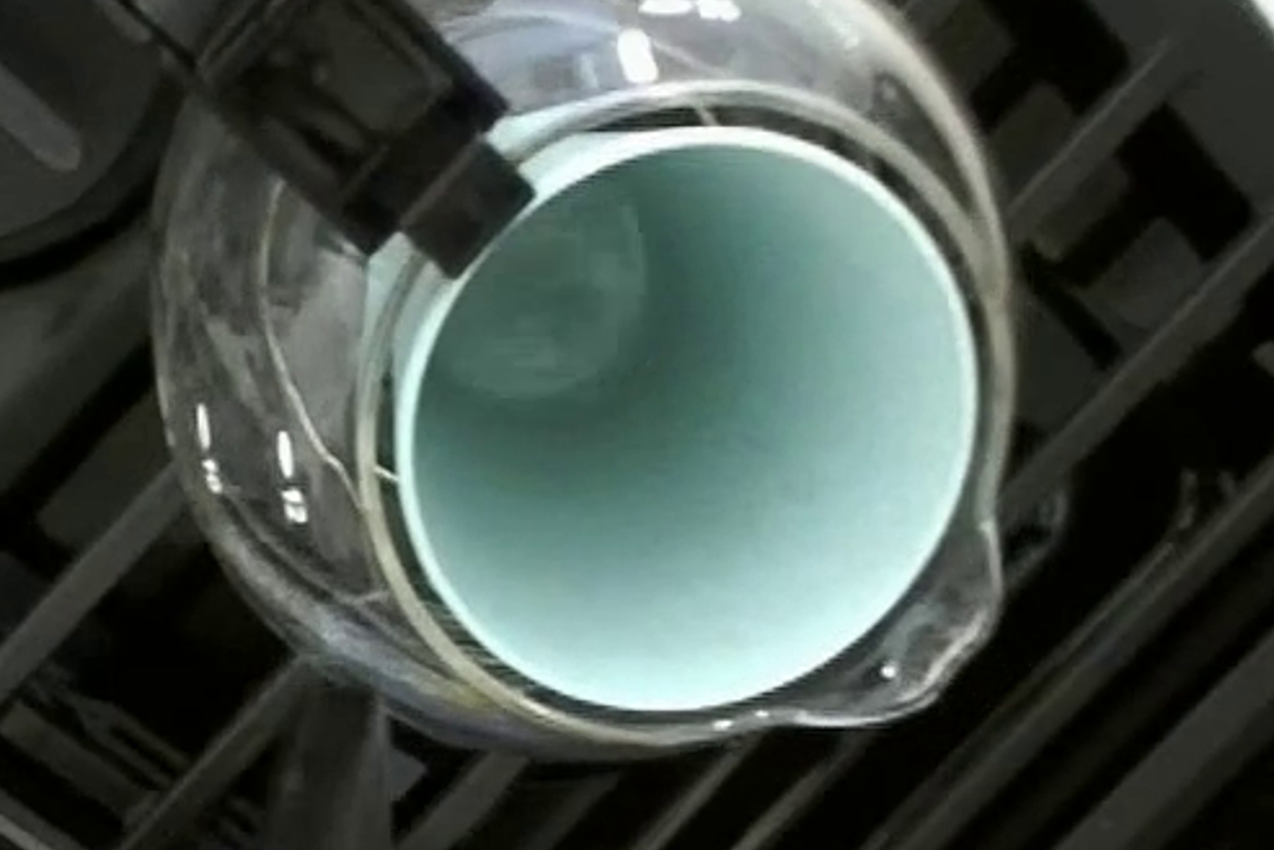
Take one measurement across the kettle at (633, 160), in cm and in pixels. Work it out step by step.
Actual span ≈ 13.9 cm
Edges: (153, 319), (933, 61)
Span in pixels = √((933 - 153)² + (319 - 61)²) = 822 px
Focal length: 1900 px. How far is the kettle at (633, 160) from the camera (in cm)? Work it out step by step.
Distance from the camera = focal length · actual span / span in pixels = 1900 · 13.9 / 822 = 32.1 cm
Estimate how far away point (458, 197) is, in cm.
25.4
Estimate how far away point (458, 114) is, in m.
0.255
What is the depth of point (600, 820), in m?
0.481
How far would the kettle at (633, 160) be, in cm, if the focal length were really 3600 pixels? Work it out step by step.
Distance from the camera = focal length · actual span / span in pixels = 3600 · 13.9 / 822 = 60.9 cm
